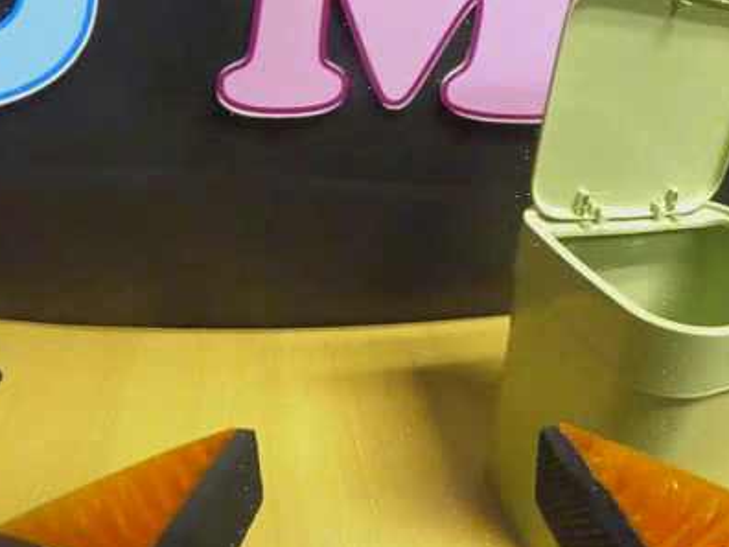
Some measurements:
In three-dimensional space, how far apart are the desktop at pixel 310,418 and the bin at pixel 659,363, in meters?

0.38 m

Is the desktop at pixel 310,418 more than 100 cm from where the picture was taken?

nope

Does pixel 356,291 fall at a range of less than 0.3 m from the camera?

nope

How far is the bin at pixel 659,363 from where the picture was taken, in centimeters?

26 cm

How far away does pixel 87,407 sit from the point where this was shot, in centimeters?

54 cm

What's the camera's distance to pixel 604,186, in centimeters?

41 cm

